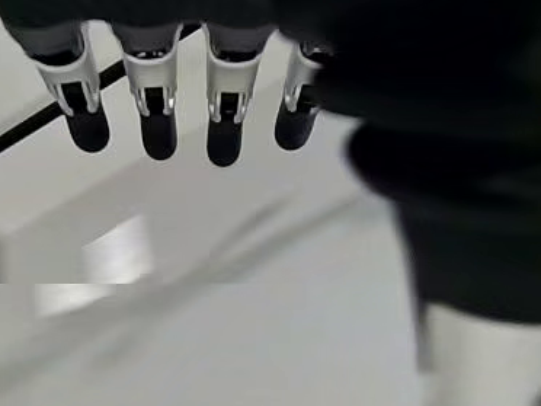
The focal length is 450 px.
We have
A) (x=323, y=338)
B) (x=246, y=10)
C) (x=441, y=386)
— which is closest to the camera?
(x=246, y=10)

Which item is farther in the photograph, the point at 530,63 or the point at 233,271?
the point at 233,271

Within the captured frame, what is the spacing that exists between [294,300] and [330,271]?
84 mm

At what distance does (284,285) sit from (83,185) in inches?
21.89

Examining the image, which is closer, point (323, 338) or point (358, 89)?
point (358, 89)

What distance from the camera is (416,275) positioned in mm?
99

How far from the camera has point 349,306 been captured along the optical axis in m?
0.78

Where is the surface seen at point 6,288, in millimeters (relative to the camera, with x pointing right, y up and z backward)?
(-649, -209, -1041)

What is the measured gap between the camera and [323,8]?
2.39 inches

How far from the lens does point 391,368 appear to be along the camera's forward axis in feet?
2.33

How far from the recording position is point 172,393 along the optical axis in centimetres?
77.7

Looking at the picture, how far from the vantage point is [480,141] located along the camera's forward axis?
0.221 ft

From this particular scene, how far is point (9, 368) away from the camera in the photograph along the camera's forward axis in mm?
909

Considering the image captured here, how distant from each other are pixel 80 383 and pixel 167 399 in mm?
204

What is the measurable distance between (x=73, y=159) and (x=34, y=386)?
1.634 feet

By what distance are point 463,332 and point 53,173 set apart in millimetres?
1045

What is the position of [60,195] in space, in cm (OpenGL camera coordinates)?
(-50.2, 1.8, -104.6)

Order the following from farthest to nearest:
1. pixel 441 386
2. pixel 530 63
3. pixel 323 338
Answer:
1. pixel 323 338
2. pixel 441 386
3. pixel 530 63

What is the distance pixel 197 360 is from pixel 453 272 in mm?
781

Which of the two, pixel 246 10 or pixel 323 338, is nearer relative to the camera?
pixel 246 10

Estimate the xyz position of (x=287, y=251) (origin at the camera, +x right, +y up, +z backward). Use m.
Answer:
(0.030, -0.094, -0.877)

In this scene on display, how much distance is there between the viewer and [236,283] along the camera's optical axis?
86.9 centimetres

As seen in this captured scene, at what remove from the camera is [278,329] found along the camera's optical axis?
0.79 meters
